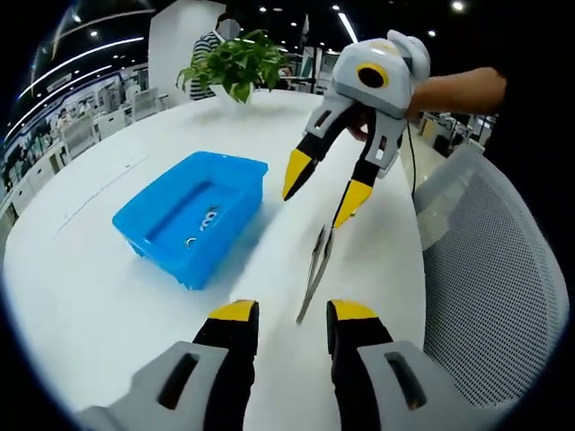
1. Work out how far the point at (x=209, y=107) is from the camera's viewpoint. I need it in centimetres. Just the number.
76.5
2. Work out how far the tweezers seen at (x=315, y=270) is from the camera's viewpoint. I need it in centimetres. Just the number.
18.7
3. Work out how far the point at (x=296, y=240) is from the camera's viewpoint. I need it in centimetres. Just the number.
21.5
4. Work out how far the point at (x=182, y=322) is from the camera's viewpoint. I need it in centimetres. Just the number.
12.7
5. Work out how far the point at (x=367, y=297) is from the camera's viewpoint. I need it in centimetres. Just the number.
16.7
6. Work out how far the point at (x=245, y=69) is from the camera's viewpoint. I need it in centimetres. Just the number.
45.2
